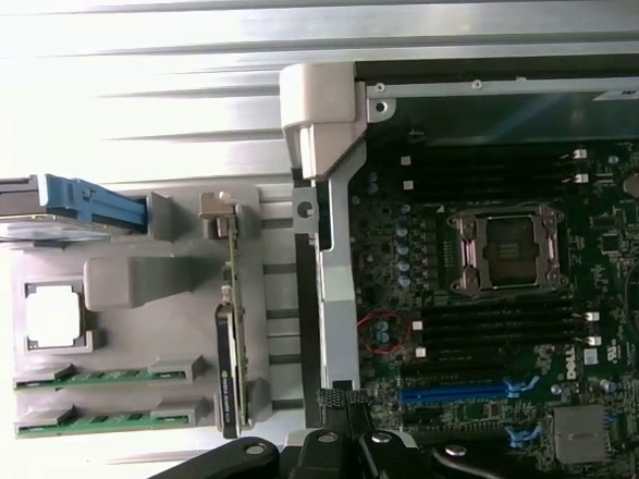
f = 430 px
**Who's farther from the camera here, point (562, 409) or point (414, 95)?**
point (562, 409)

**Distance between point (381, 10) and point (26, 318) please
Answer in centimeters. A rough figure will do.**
42 cm

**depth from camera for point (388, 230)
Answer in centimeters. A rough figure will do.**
36 cm

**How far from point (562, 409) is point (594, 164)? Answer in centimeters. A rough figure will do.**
21 cm

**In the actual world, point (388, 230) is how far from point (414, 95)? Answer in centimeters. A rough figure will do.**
16 cm

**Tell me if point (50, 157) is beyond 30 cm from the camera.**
yes

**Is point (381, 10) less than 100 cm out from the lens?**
yes

